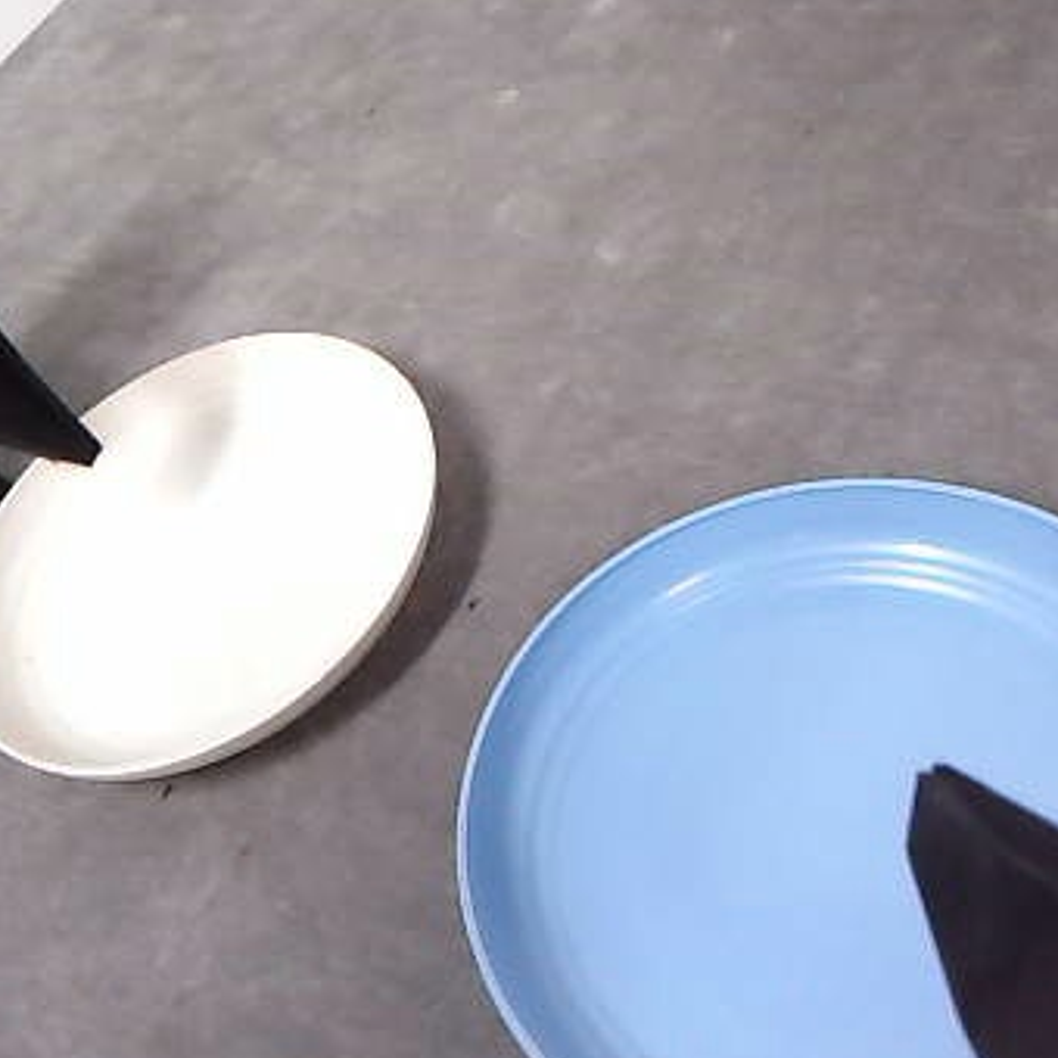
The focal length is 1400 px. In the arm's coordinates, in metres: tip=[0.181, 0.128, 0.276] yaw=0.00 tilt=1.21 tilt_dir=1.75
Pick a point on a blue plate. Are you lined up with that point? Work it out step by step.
Blue plate: at (869, 838)
Where the gripper would land, going straight down: below the image
Gap right in the image ≈ 0.020 m
Gap up in the image ≈ 0.131 m
Image right, in the arm's axes = (cos(yaw), sin(yaw)) = (cos(0.00), sin(0.00)) = (1.000, 0.000)
Image up, in the arm's axes = (-sin(yaw), cos(yaw)) = (0.000, 1.000)
Move = gap right × image right + gap up × image up = 0.020 × (1.000, 0.000) + 0.131 × (0.000, 1.000) = (0.020, 0.131) m
Goal = tip + move = (0.181, 0.128) + (0.020, 0.131) = (0.201, 0.259) m
Distance to move = √(0.020² + 0.131²) = 0.133 m
Lined up (within 0.02 m)? 0.133 ≥ 0.02, so no
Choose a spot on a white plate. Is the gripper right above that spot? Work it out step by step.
White plate: at (200, 552)
Where the gripper would land, going straight down: below the image
Gap right in the image ≈ -0.191 m
Gap up in the image ≈ 0.299 m
Image right, in the arm's axes = (cos(yaw), sin(yaw)) = (cos(0.00), sin(0.00)) = (1.000, 0.000)
Image up, in the arm's axes = (-sin(yaw), cos(yaw)) = (0.000, 1.000)
Move = gap right × image right + gap up × image up = -0.191 × (1.000, 0.000) + 0.299 × (0.000, 1.000) = (-0.191, 0.299) m
Goal = tip + move = (0.181, 0.128) + (-0.191, 0.299) = (-0.010, 0.427) m
Distance to move = √((-0.191)² + 0.299²) = 0.355 m
Lined up (within 0.02 m)? 0.355 ≥ 0.02, so no
